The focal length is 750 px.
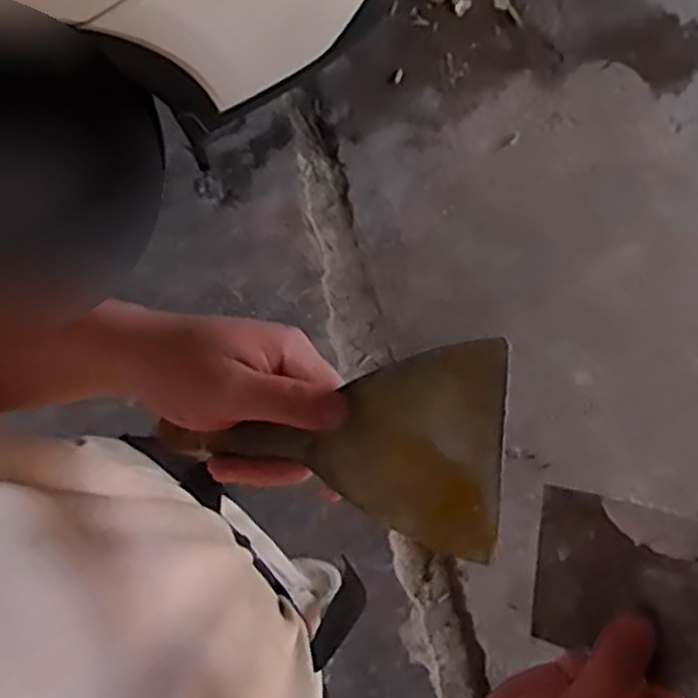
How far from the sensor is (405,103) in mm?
1873

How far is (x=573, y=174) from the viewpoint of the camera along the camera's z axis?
70.29 inches

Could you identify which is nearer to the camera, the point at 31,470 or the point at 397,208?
the point at 31,470

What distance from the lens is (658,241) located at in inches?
70.16

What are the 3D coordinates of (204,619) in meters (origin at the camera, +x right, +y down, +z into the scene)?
(-0.079, 0.148, 0.408)

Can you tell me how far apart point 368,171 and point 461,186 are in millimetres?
229

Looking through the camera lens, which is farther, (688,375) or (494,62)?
(494,62)

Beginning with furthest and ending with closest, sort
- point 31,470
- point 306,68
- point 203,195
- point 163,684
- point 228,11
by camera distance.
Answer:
1. point 203,195
2. point 306,68
3. point 228,11
4. point 31,470
5. point 163,684

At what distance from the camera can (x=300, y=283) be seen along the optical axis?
1736mm

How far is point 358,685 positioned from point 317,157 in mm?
1193

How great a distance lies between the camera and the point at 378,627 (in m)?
1.557

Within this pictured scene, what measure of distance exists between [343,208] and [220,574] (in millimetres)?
1419

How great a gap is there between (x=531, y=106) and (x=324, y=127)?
20.35 inches

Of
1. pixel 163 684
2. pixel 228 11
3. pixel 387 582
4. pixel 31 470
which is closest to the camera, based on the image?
pixel 163 684

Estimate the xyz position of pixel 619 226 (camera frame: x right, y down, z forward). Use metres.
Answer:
(0.643, -0.292, 1.772)

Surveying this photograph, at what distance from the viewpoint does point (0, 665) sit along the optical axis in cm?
28.8

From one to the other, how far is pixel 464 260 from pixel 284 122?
1.831ft

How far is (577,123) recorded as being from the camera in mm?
1821

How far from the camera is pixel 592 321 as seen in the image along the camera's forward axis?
169.5 cm

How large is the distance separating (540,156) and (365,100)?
454 millimetres

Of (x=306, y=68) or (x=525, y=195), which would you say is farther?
(x=525, y=195)

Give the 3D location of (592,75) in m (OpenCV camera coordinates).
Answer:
(0.607, -0.682, 1.856)

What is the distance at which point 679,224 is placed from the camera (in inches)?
70.91
